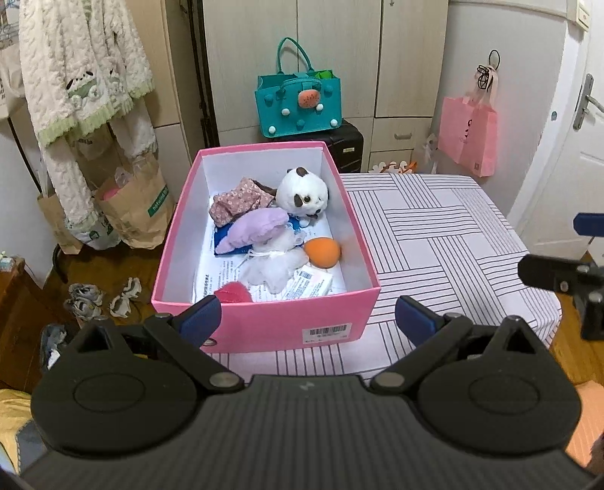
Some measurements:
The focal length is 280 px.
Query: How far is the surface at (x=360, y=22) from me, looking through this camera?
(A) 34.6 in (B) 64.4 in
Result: (A) 34.6 in
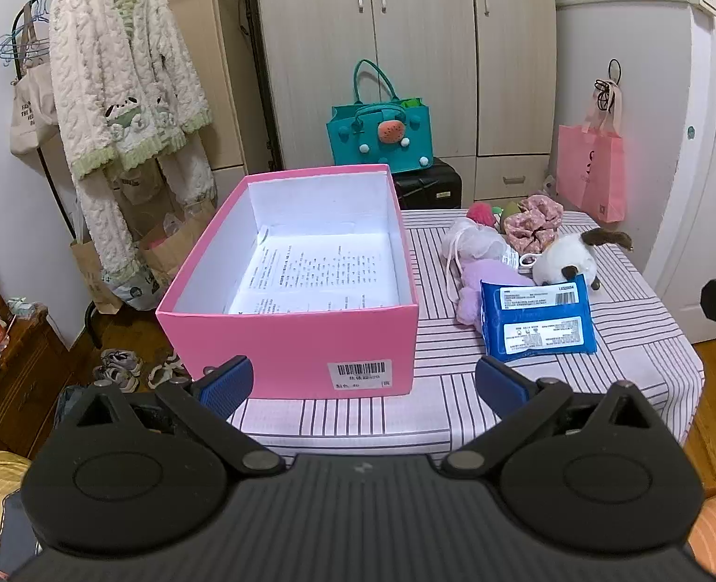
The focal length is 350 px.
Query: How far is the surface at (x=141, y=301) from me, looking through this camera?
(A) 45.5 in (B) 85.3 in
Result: (A) 45.5 in
